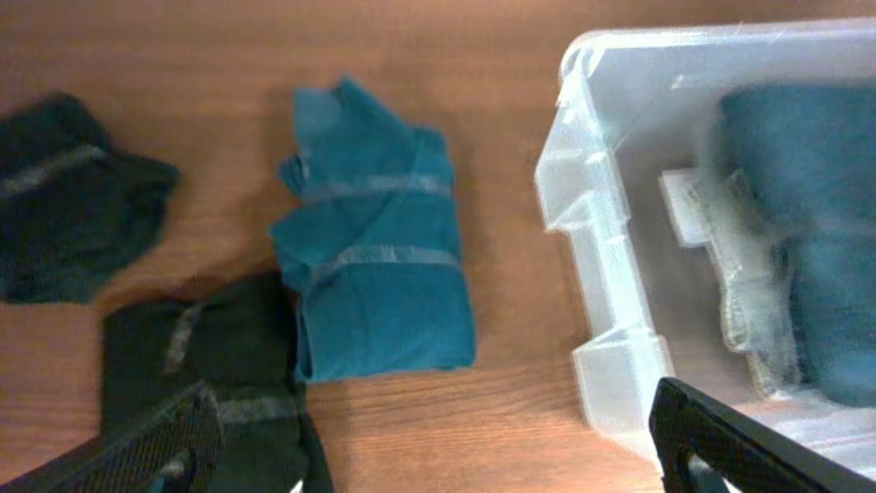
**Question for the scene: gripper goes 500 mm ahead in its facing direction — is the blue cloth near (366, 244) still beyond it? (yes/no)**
no

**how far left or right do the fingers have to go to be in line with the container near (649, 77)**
151 mm right

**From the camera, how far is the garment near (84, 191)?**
about 333 mm

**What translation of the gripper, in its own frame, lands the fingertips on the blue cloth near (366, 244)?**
50 mm left, 59 mm down, 202 mm forward

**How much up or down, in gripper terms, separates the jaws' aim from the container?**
42 mm up

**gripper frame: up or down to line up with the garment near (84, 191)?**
down

